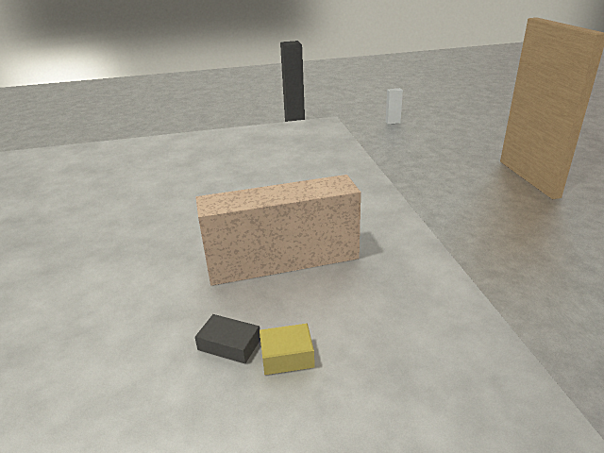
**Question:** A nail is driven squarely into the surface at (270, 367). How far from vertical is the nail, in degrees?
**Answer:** 90 degrees

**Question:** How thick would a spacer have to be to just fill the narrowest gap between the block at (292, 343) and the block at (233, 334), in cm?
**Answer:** 0.5cm

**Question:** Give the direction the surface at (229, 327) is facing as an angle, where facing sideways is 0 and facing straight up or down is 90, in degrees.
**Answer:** 90 degrees

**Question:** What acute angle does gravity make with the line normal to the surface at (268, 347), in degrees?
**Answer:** 0 degrees

